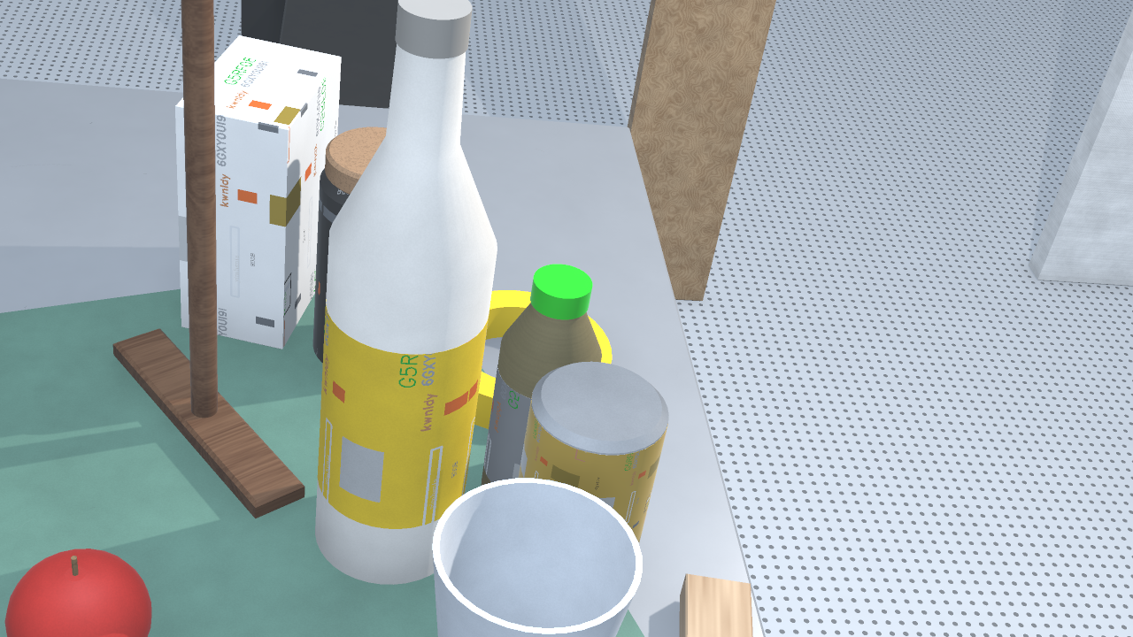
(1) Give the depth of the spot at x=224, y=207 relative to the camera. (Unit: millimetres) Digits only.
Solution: 795
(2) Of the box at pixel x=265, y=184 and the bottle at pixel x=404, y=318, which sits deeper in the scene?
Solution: box
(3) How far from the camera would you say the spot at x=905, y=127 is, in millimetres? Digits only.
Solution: 3145
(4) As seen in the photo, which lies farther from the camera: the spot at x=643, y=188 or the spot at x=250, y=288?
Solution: spot at x=643, y=188
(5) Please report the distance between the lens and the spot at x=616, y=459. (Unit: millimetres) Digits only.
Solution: 639
